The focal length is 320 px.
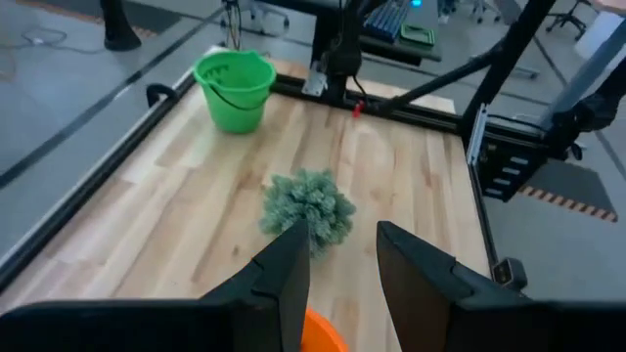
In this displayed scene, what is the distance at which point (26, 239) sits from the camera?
1.549 feet

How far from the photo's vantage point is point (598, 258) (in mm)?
1735

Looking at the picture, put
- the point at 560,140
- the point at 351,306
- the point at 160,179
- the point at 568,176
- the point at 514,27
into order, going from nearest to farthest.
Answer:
the point at 351,306 → the point at 160,179 → the point at 514,27 → the point at 560,140 → the point at 568,176

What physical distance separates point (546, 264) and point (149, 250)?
6.230ft

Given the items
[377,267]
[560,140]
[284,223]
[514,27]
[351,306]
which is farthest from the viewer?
[560,140]

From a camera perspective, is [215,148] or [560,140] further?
[560,140]

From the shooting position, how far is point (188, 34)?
2781mm

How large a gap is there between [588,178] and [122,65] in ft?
11.42

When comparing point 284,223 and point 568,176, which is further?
point 568,176

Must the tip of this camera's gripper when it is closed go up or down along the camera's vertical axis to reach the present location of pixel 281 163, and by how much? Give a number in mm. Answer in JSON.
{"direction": "up", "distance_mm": 51}

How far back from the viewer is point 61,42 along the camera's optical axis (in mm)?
2384

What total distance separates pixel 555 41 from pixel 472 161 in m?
4.60

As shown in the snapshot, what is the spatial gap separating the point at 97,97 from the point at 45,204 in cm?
88.9

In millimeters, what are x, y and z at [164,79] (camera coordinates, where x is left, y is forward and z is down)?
(1092, 2277, -718)

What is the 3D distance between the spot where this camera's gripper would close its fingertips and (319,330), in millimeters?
270

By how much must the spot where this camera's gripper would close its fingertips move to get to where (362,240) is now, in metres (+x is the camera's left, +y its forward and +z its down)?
(-0.075, 0.466, 0.092)

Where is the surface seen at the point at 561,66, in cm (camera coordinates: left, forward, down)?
(-277.0, 352.4, -127.2)

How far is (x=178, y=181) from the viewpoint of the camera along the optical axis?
0.60 meters

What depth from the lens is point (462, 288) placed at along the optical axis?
62 millimetres

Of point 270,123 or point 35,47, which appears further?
point 35,47

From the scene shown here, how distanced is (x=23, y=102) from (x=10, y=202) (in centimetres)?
82.4

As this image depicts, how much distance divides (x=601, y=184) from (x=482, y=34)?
251.7 cm

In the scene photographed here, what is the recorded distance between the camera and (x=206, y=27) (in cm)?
292.2

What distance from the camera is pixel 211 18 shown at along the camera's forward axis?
3.08 meters

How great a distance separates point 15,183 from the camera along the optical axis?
1.52 meters

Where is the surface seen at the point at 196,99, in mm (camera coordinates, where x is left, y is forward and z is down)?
(298, 787, -199)

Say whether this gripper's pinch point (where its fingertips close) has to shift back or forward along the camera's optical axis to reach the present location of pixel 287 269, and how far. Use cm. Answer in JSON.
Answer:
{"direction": "back", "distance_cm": 4.0}
